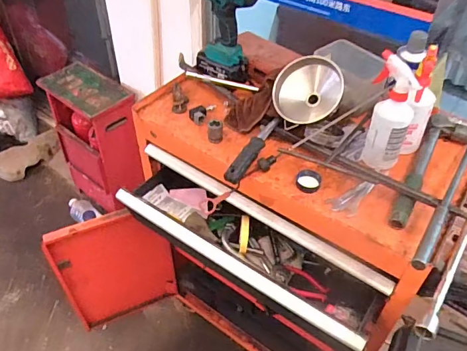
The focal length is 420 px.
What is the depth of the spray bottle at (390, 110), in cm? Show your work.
Edges: (403, 61), (374, 169)
Real size: about 21.2 cm
Size in pixels = sqrt((403 - 374)^2 + (169 - 61)^2) = 112 px
Distance = focal length * real size / size in pixels = 420 * 21.2 / 112 = 79.5 cm
